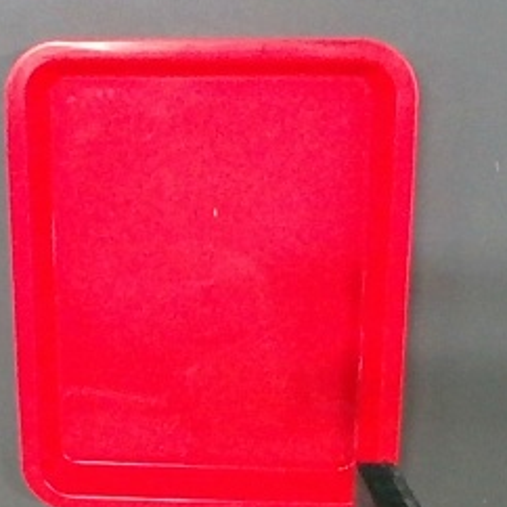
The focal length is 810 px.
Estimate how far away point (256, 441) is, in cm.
58.8
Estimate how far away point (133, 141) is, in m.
0.554
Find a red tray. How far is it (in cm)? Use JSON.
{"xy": [212, 191], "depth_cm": 55.7}
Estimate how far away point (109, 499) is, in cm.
58.0
